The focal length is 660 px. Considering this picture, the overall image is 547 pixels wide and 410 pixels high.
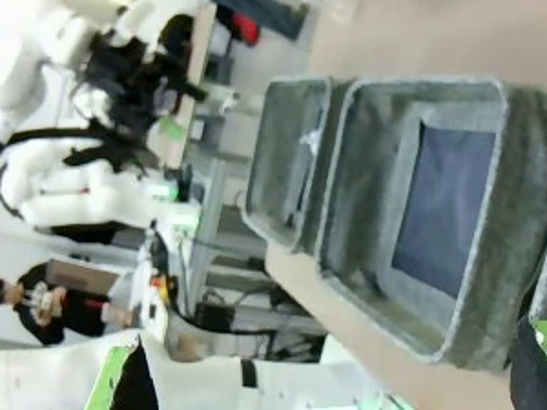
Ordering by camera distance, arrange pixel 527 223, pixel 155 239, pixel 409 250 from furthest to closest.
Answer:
pixel 155 239 > pixel 409 250 > pixel 527 223

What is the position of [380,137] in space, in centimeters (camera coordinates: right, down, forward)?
(11.6, -7.3, 72.1)

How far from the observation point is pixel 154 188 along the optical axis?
9.199ft

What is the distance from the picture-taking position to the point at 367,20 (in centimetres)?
91.3

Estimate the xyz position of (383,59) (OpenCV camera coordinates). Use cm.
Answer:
(14.2, -18.8, 84.4)

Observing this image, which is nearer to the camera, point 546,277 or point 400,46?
point 546,277

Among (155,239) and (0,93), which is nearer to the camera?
(0,93)

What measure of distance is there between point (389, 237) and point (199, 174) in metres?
1.995

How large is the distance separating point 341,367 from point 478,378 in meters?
0.531

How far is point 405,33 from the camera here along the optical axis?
31.27 inches

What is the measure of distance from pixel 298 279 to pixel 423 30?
428 millimetres

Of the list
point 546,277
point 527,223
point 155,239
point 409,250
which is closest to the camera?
point 546,277

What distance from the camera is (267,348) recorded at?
8.893ft

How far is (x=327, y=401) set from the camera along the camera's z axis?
3.264ft

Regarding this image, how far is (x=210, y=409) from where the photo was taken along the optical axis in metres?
0.937

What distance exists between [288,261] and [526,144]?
639 mm

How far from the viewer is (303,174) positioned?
102.3cm

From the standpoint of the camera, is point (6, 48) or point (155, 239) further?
point (155, 239)

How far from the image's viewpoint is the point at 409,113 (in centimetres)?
70.4

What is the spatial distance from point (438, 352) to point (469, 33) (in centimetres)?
34.5

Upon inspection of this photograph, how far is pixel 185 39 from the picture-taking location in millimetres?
2730

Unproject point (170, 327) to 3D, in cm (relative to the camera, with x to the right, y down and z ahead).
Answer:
(-39.8, 47.1, 253.3)

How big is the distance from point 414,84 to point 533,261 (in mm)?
212
